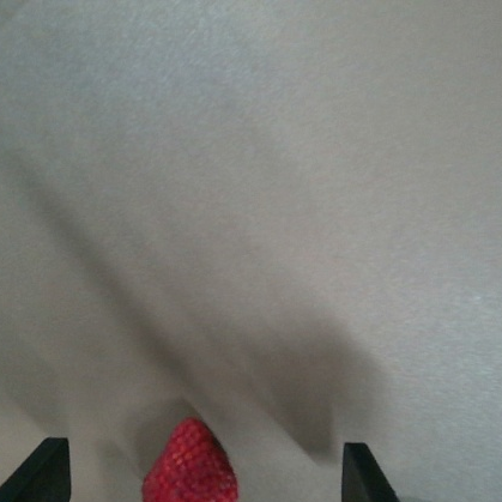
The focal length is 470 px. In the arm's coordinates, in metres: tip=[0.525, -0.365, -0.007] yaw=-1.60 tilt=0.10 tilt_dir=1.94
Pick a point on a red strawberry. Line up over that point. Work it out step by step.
Red strawberry: at (191, 484)
Spot straight below the gripper: (207, 468)
Gap right in the picture: about -0.001 m
Gap up in the picture: about 0.006 m, after correcting for the viewing angle (in raw pixels, the point is below the landing spot)
Picture right, in the arm's axes = (cos(yaw), sin(yaw)) = (cos(-1.60), sin(-1.60)) = (-0.029, -1.000)
Picture up, in the arm's axes = (-sin(yaw), cos(yaw)) = (1.000, -0.029)
Move = gap right * picture right + gap up * picture up = -0.001 * (-0.029, -1.000) + 0.006 * (1.000, -0.029) = (0.006, 0.001) m
Target = tip + move = (0.525, -0.365) + (0.006, 0.001) = (0.531, -0.364) m
Distance to move = sqrt(0.006^2 + 0.001^2) = 0.006 m
Lined up already (within 0.02 m)? 0.006 < 0.02, so yes
